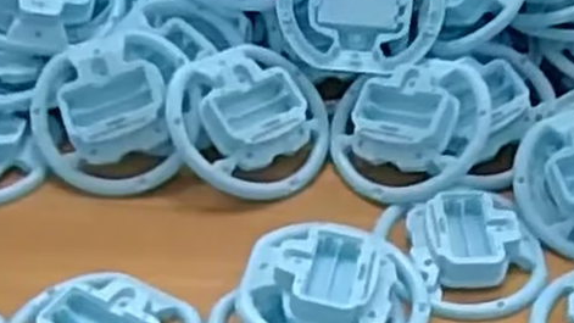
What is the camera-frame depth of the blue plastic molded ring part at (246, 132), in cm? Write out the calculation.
Edges: (165, 121), (329, 121)
Actual span across the view ≈ 10.2 cm
Apparent span = 329 - 165 = 164 px
Focal length ≈ 950 px
Depth = focal length × actual span / apparent span = 950 × 10.2 / 164 = 59.1 cm
